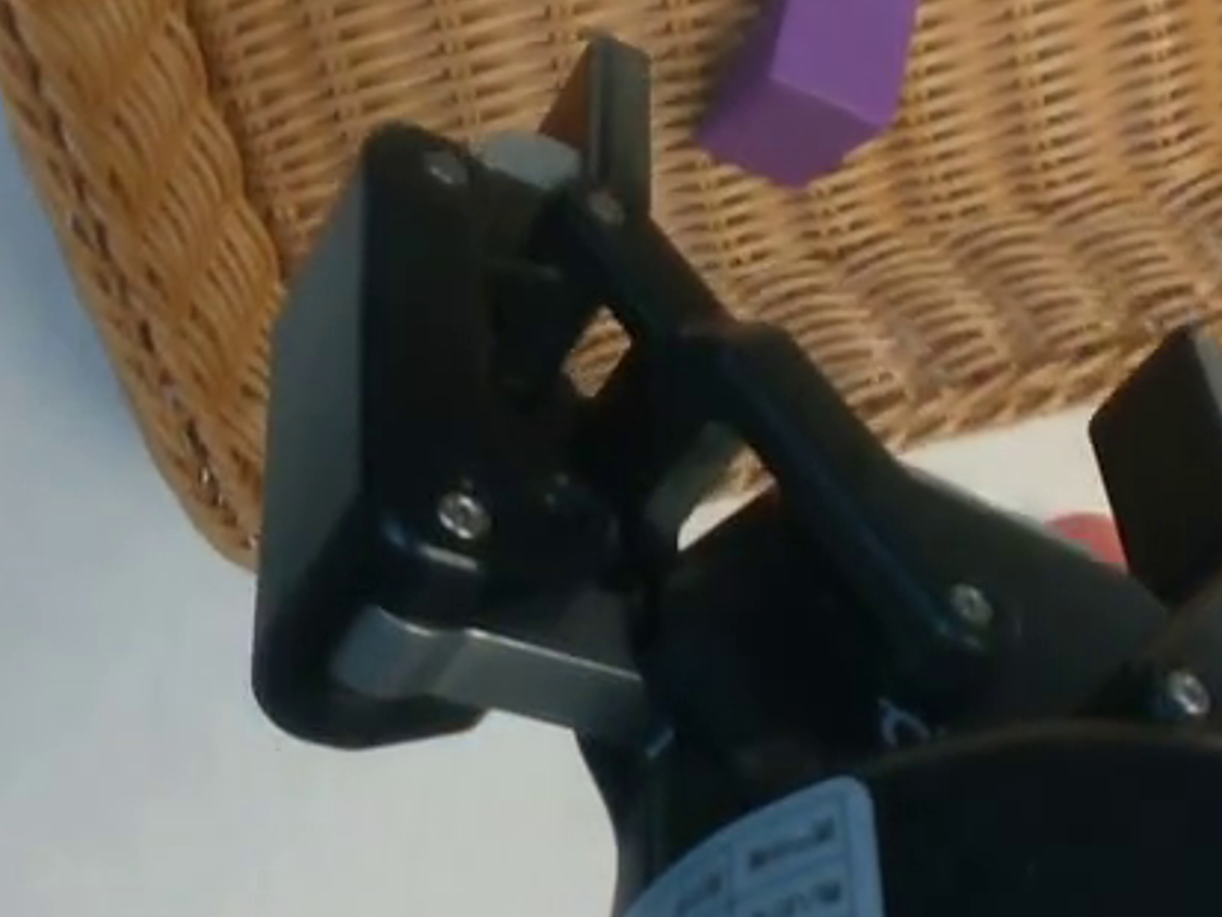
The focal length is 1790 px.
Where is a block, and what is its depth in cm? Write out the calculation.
Position in the image: (818, 42)
Edges: (752, 22), (902, 93)
Span in pixels = sqrt((902 - 752)^2 + (93 - 22)^2) = 166 px
Real span ≈ 3.7 cm
Distance from the camera = focal length * real span / span in pixels = 1790 * 3.7 / 166 = 39.9 cm
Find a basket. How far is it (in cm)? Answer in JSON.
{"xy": [87, 25], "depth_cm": 35.5}
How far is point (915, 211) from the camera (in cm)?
44.0
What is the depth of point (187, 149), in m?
0.388
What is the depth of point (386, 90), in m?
0.405
